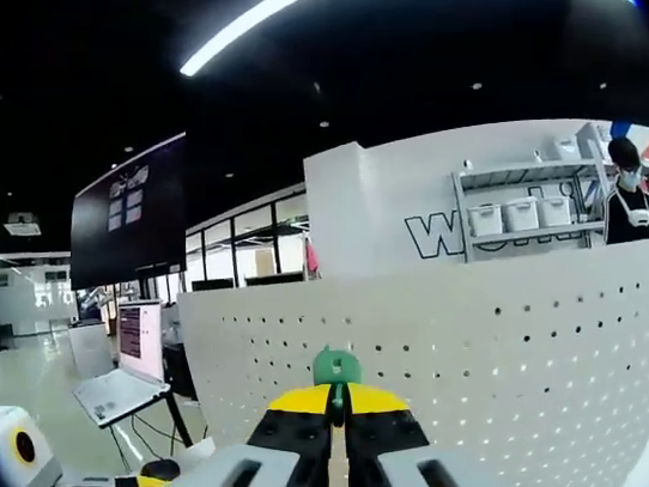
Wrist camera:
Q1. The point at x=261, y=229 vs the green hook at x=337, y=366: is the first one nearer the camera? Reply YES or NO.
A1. NO

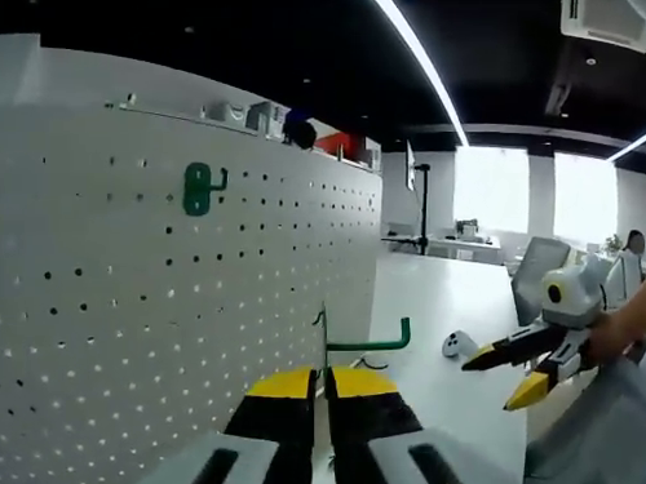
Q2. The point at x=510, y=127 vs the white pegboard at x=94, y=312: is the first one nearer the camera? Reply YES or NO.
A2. NO

